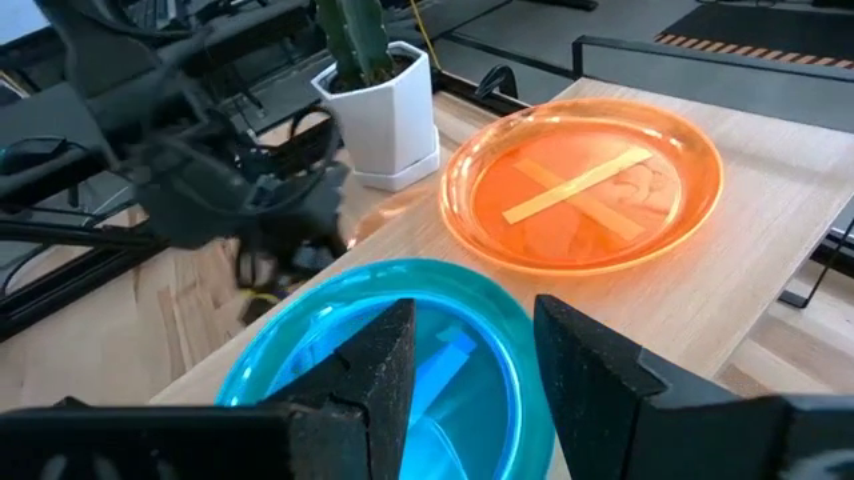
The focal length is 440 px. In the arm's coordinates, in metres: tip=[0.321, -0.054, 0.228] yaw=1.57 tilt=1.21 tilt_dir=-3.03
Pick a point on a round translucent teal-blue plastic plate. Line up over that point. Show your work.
Round translucent teal-blue plastic plate: pixel (482, 431)
Spot straight below the gripper: (523, 431)
Error right in the picture: about -0.015 m
Error up in the picture: about 0.005 m
Picture right, in the arm's axes = (cos(yaw), sin(yaw)) = (cos(1.57), sin(1.57)) = (0.001, 1.000)
Picture up, in the arm's axes = (-sin(yaw), cos(yaw)) = (-1.000, 0.001)
Move = error right * picture right + error up * picture up = -0.015 * (0.001, 1.000) + 0.005 * (-1.000, 0.001) = (-0.005, -0.015) m
Target = tip + move = (0.321, -0.054) + (-0.005, -0.015) = (0.316, -0.069) m
Distance to move = sqrt((-0.005)^2 + (-0.015)^2) = 0.016 m
Lined up before moving (within 0.02 m)? 0.016 < 0.02, so yes
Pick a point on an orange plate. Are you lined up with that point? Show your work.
Orange plate: pixel (582, 184)
Spot straight below the gripper: (523, 431)
Error right in the picture: about 0.055 m
Error up in the picture: about 0.147 m
Picture right, in the arm's axes = (cos(yaw), sin(yaw)) = (cos(1.57), sin(1.57)) = (0.001, 1.000)
Picture up, in the arm's axes = (-sin(yaw), cos(yaw)) = (-1.000, 0.001)
Move = error right * picture right + error up * picture up = 0.055 * (0.001, 1.000) + 0.147 * (-1.000, 0.001) = (-0.147, 0.055) m
Target = tip + move = (0.321, -0.054) + (-0.147, 0.055) = (0.174, 0.001) m
Distance to move = sqrt((-0.147)^2 + 0.055^2) = 0.157 m
Lined up (within 0.02 m)? 0.157 >= 0.02, so no
